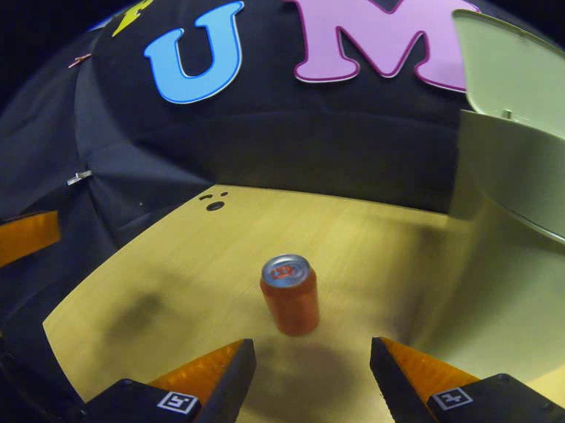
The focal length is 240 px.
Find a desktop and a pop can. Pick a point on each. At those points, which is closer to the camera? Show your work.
Desktop: pixel (169, 289), depth ~ 37.7 cm
Pop can: pixel (290, 294), depth ~ 22.8 cm
Compare the depths: 22.8 < 37.7
Closer to the camera: pop can
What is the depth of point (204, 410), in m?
0.06
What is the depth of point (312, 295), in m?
0.25
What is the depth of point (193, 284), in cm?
38.5
